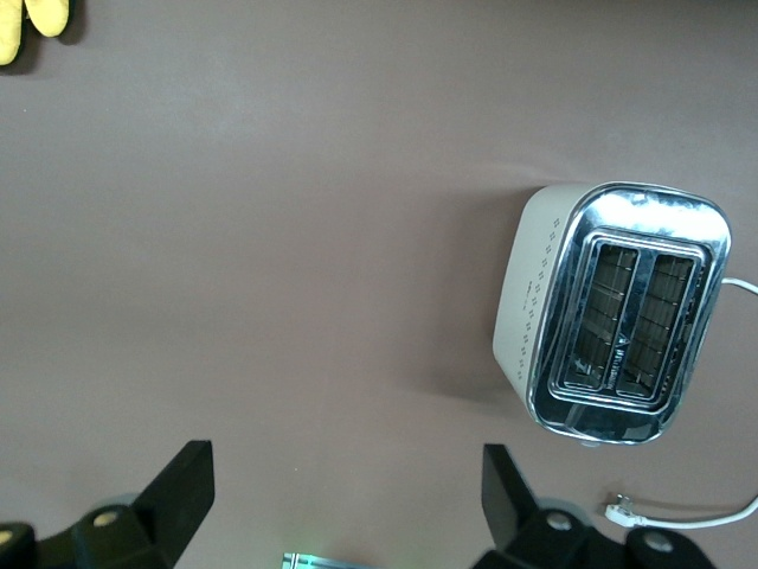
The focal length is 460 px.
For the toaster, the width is 21.1 cm.
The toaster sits 44.3 cm from the camera.
